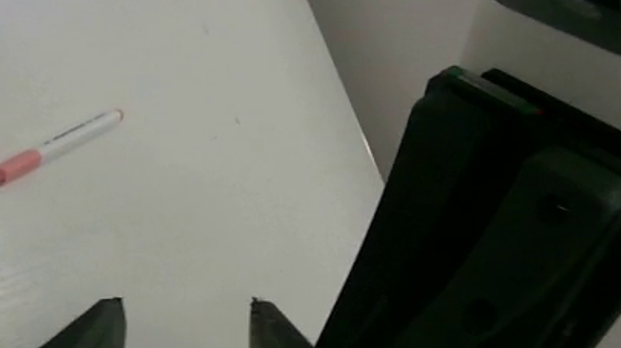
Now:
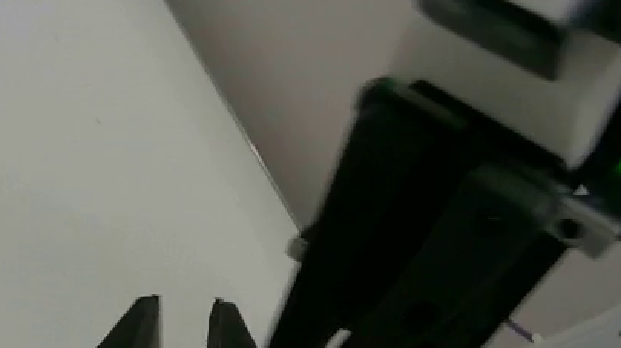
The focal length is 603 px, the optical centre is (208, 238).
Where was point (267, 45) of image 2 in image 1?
[400, 59]
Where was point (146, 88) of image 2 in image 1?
[280, 90]
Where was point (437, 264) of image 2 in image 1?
moved
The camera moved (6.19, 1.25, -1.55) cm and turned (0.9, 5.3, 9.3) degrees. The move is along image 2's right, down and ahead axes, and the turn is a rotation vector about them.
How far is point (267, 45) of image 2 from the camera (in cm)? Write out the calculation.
Match in image 1: (400, 59)
Lens distortion: small
Corrected for the turn = (400, 59) rotated by (-0.9, -5.3, -9.3) degrees = (310, 50)
Parallax in x = 310 − 267 = 43 px
Pixels from centre = 310 − 208 = 102 px
Depth = (focal length × move right − pixels from centre × move ahead) ÷ parallax = (603 × 6.19 − 102 × (-1.55)) ÷ 43 = (3732.57 − (-158.1)) ÷ 43 = 3890.67 ÷ 43 = 90.5 cm
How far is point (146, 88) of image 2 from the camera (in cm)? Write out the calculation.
Match in image 1: (280, 90)
Lens distortion: small
Corrected for the turn = (280, 90) rotated by (-0.9, -5.3, -9.3) degrees = (200, 96)
Parallax in x = 200 − 146 = 54 px
Pixels from centre = 200 − 208 = -8 px
Depth = (focal length × move right − pixels from centre × move ahead) ÷ parallax = (603 × 6.19 − (-8) × (-1.55)) ÷ 54 = (3732.57 − 12.4) ÷ 54 = 3720.17 ÷ 54 = 68.9 cm
